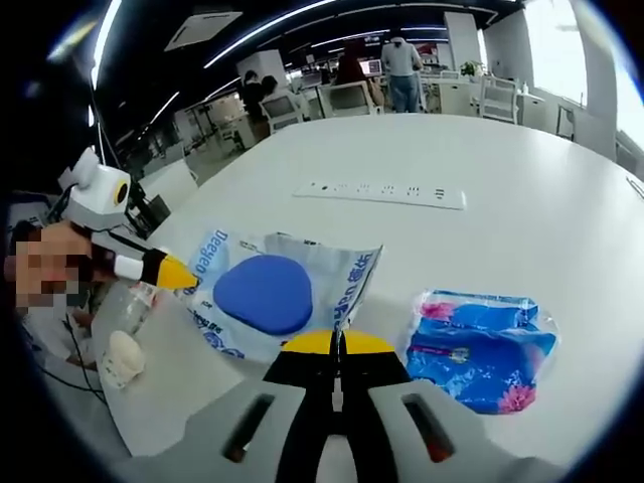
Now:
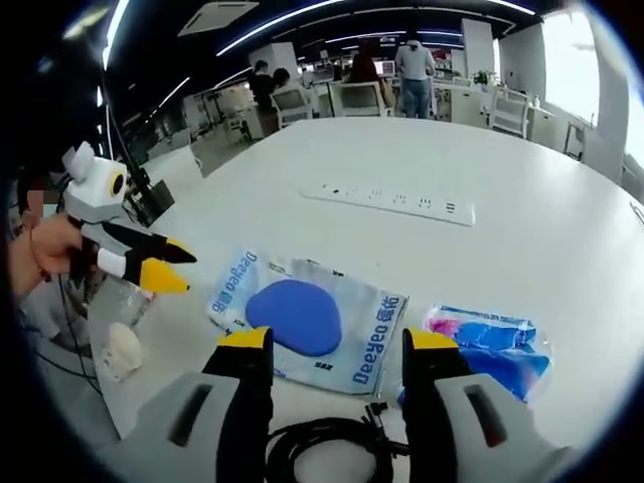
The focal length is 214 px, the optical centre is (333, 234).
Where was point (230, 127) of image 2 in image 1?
[223, 137]
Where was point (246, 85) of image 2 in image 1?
[235, 95]
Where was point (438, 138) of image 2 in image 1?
[425, 129]
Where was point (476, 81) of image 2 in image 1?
[463, 72]
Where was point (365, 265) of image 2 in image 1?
hidden
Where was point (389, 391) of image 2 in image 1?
hidden
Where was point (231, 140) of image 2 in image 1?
[225, 150]
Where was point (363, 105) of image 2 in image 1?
[353, 105]
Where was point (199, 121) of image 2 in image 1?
[192, 134]
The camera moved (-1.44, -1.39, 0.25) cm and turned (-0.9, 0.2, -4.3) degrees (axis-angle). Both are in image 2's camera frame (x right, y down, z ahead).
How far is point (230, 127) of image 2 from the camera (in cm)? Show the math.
Same point in image 1: (223, 137)
Lens distortion: too large to triangulate
Depth by eye ≈ 401.9 cm
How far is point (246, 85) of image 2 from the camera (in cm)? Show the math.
Same point in image 1: (235, 95)
Lens distortion: too large to triangulate
Depth by eye ≈ 404.1 cm
